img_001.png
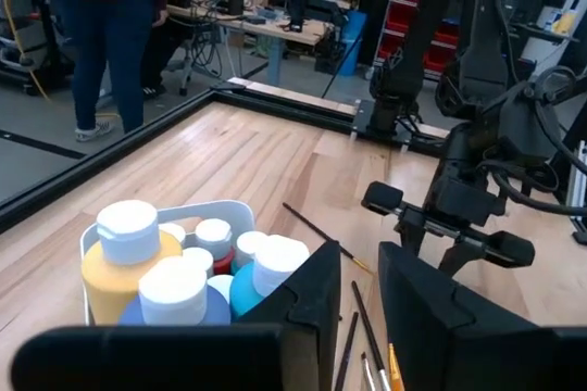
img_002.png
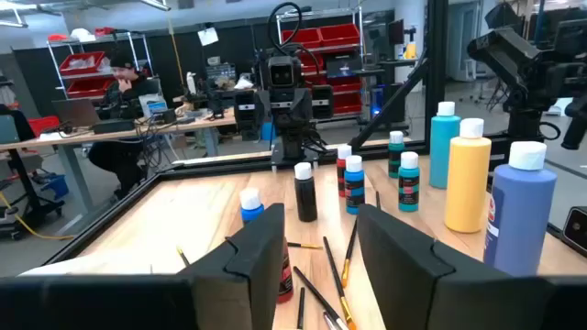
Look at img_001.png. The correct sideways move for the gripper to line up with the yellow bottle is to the left.
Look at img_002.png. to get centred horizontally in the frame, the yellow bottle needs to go left.
